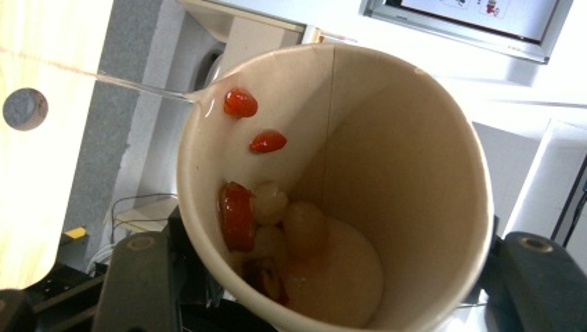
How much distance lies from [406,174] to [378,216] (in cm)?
3.6

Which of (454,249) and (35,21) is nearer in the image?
(454,249)

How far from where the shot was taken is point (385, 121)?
11.4 cm

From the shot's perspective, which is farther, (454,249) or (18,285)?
(18,285)

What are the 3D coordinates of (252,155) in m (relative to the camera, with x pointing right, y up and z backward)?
(-0.016, 0.004, -0.121)

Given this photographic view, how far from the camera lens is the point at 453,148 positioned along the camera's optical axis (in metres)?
0.085

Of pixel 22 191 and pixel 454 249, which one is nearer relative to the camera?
pixel 454 249

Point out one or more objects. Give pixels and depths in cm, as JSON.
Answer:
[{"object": "cup", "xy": [388, 180], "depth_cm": 12.6}]

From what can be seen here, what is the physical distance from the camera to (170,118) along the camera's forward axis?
1.768 m

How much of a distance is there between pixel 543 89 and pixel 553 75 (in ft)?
0.217

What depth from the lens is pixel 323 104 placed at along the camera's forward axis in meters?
0.123

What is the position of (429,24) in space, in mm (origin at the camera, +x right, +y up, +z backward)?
(607, 628, -1323)

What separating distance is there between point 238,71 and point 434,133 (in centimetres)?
6.3

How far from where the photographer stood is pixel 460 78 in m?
1.399

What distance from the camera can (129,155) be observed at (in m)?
1.520

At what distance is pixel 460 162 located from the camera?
0.083m

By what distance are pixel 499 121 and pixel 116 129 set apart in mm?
1969

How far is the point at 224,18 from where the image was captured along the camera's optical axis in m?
1.527
